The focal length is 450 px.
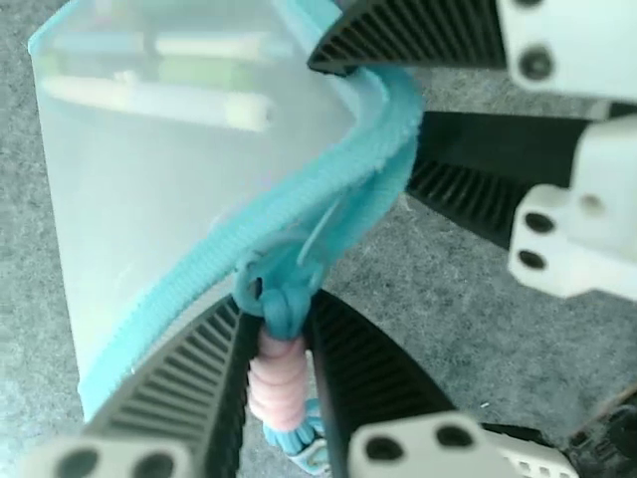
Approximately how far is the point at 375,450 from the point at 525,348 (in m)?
0.200

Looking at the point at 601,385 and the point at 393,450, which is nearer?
the point at 393,450

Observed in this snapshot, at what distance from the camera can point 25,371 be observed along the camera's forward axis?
0.950 ft

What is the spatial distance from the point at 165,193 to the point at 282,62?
0.093 m

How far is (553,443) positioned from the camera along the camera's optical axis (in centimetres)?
25.0

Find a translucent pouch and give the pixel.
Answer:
(150, 199)

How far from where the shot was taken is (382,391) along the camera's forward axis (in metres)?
0.086

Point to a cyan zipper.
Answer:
(328, 190)

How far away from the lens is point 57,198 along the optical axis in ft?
0.855

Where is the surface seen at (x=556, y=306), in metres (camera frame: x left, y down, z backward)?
(-0.124, 0.032, -0.234)

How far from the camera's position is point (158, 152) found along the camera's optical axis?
0.782 feet

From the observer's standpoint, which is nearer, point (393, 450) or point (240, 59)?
point (393, 450)

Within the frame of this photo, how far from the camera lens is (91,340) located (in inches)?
10.96

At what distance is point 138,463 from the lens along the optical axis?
71 mm

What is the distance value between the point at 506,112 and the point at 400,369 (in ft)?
0.565

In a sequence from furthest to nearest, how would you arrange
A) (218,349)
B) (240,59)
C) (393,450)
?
(240,59) > (218,349) > (393,450)

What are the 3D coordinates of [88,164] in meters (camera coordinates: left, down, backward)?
(0.128, -0.044, -0.252)

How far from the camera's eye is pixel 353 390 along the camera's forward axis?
8.7cm

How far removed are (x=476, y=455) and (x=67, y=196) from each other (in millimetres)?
261
